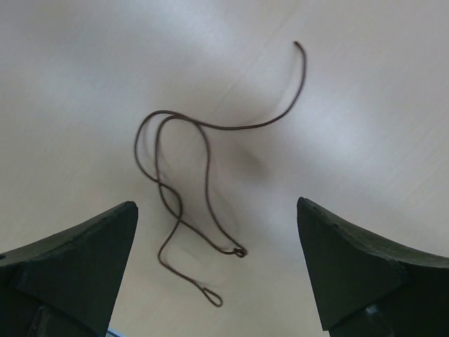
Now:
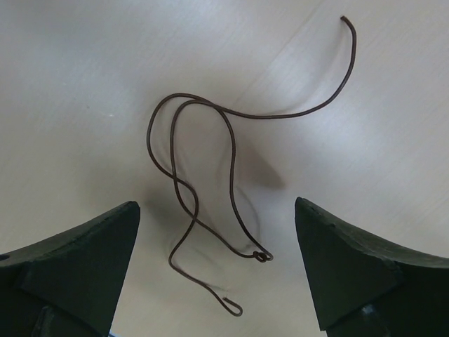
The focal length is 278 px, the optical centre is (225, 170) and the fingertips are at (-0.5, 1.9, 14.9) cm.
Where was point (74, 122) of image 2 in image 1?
[74, 137]
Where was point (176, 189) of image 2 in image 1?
[161, 194]
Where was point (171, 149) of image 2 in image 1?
[156, 157]
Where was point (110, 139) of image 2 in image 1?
[104, 150]
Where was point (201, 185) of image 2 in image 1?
[185, 189]
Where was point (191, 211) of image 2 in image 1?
[176, 213]
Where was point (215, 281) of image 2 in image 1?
[201, 277]
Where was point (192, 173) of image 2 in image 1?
[176, 178]
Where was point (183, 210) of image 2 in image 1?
[168, 212]
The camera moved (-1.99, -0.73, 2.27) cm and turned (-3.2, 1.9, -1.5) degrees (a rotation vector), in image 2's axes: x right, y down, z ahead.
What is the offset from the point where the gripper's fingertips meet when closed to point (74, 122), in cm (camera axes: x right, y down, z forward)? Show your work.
Match in image 1: (74, 137)
Lens distortion: small
With the camera's turn undone = (74, 137) rotated by (3.2, -1.9, 1.5) degrees = (62, 116)
Disparity in x = 62 - 74 = -12 px
Pixels from centre = 62 - 225 = -163 px
Depth = (focal length × move right - pixels from centre × move ahead) / disparity = (278 × (-1.99) - (-163) × 2.27) / (-12) = (-553.22 - (-370.01)) / (-12) = -183.21 / (-12) = 15.3 cm
Right of the camera ≈ -8.5 cm
Down from the camera ≈ -2.7 cm
Offset = (right, down, depth) - fingertips = (-8.5, -2.7, 15.3) - (-0.5, 1.9, 14.9) = (-8.0, -4.6, 0.4) cm
Would closing now pinch that exact spot? no
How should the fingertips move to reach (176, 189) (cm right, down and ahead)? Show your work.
Match in image 1: (161, 194)
Lens distortion: small
With the camera's turn undone = (161, 194) rotated by (3.2, -1.9, 1.5) degrees = (151, 177)
Disparity in x = 151 - 176 = -25 px
Pixels from centre = 151 - 225 = -74 px
Depth = (focal length × move right - pixels from centre × move ahead) / disparity = (278 × (-1.99) - (-74) × 2.27) / (-25) = (-553.22 - (-167.98)) / (-25) = -385.24 / (-25) = 15.4 cm
Right of the camera = (x - centre x) × depth / focal length = (176 - 225) × 15.4 / 278 = -2.7 cm
Down from the camera = (y - centre y) × depth / focal length = (189 - 170) × 15.4 / 278 = 1.1 cm
Offset = (right, down, depth) - fingertips = (-2.7, 1.1, 15.4) - (-0.5, 1.9, 14.9) = (-2.2, -0.8, 0.5) cm
Would closing now pinch that exact spot? maybe
